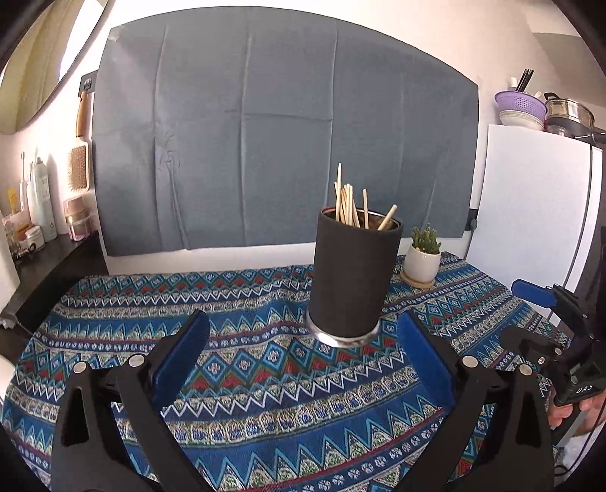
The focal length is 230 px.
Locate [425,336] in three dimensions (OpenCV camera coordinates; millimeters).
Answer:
(53, 38, 84)

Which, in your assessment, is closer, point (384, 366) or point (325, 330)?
point (384, 366)

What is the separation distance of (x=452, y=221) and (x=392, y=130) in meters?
0.421

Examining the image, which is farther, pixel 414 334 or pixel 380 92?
pixel 380 92

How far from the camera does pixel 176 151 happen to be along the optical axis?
42.2 centimetres

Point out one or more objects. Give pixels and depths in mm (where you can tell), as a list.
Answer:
- small cactus (422, 257): 423 mm
- dark shelf (45, 273)
- patterned tablecloth (234, 382): 224 mm
- grey-blue cloth (280, 151): 484 mm
- utensil holder (352, 278): 260 mm
- white fridge (530, 204)

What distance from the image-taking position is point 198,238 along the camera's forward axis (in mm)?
514

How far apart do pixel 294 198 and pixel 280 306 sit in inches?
10.96

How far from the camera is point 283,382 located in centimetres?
22.8

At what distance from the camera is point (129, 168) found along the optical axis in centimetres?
40.1

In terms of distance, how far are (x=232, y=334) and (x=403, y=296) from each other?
1.007 ft

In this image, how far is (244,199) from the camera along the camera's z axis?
19.95 inches

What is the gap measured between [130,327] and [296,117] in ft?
1.691

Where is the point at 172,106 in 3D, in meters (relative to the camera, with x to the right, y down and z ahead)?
(-0.278, -0.301, 0.379)

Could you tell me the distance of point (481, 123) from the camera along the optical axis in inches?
23.38

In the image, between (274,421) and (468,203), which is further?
(468,203)

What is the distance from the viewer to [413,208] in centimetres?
64.3

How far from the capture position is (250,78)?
40.1 cm
